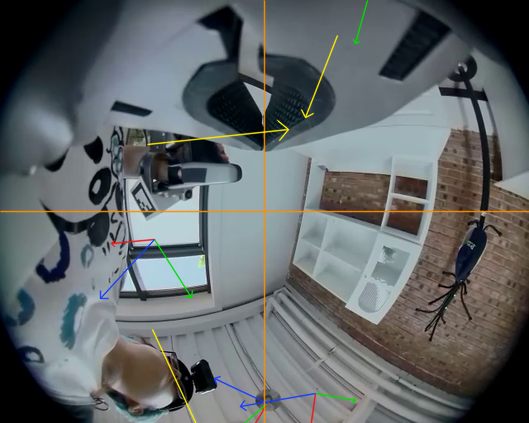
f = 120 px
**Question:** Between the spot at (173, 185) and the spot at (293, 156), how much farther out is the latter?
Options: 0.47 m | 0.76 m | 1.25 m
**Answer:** 1.25 m

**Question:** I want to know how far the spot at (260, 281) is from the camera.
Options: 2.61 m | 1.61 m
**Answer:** 1.61 m

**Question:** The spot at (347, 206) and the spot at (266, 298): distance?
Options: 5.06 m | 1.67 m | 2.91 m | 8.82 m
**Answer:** 1.67 m

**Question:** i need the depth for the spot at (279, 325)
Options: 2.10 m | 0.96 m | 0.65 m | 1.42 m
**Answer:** 1.42 m

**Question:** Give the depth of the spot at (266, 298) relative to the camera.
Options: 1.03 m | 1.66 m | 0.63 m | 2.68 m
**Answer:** 1.66 m

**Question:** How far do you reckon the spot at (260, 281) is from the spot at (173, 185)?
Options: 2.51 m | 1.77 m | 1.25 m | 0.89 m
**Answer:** 1.77 m

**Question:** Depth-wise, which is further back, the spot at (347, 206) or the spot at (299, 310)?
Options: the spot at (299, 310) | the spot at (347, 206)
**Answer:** the spot at (299, 310)

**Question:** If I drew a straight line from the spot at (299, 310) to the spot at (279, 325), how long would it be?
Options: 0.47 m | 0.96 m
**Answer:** 0.47 m

